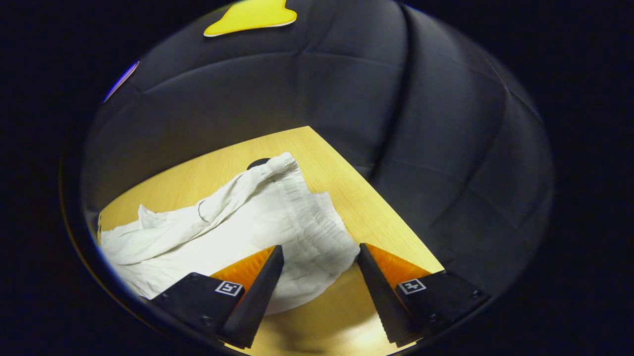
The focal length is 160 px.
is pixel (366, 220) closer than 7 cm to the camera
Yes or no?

No.

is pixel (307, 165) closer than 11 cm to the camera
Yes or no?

No.

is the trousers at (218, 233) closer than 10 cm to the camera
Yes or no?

No.

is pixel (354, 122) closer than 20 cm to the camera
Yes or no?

No.

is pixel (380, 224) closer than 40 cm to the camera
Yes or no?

Yes.

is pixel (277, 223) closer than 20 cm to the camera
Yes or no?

Yes.

